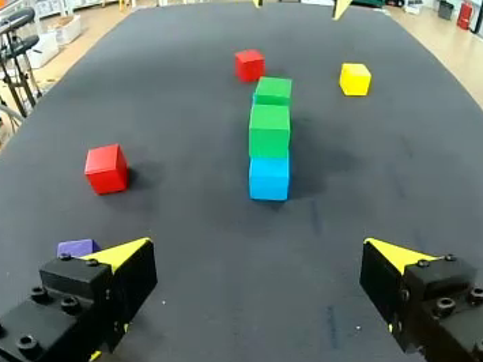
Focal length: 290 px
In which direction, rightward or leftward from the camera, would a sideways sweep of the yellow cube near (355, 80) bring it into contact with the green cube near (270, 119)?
leftward

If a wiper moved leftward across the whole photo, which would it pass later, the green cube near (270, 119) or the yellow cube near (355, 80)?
the green cube

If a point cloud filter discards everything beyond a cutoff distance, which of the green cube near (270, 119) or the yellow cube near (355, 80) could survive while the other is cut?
the green cube

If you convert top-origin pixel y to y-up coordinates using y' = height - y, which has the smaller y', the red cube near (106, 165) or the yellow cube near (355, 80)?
the red cube

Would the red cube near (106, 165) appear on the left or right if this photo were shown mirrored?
right

